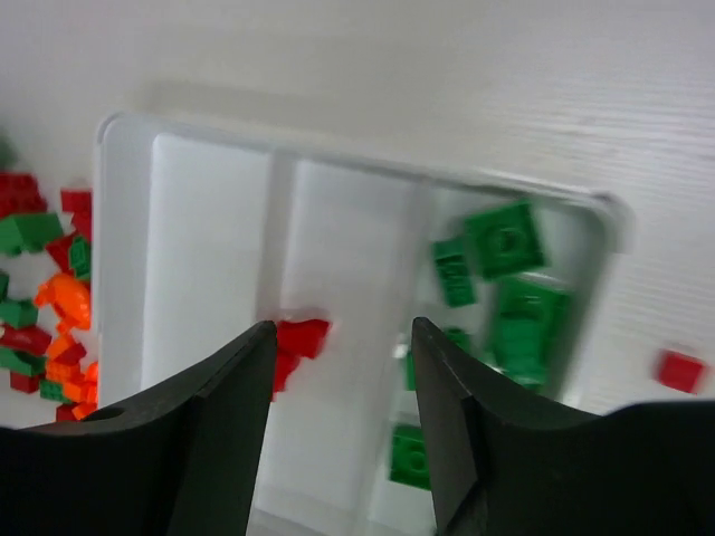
**Once the photo is flipped left to right, which side of the frame holds the green lego seen at (503, 235), left or right?
(A) right
(B) left**
(B)

**Of left or right, which half of the picture contains the green lego seen at (503, 235)?
(A) left
(B) right**
(B)

